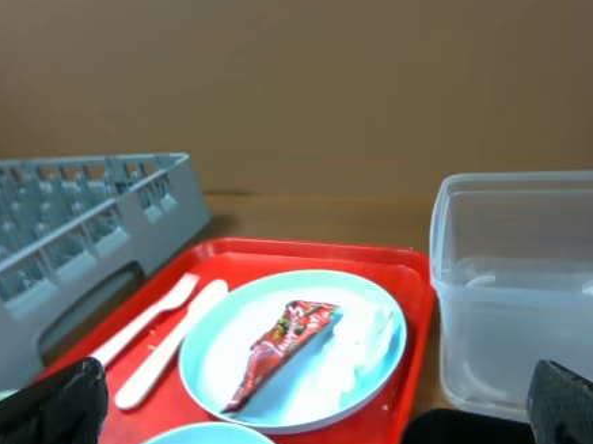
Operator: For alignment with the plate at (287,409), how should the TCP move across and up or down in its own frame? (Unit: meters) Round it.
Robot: Left 0.02 meters, down 0.18 meters
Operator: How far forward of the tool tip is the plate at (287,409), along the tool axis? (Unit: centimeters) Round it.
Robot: 16 centimeters
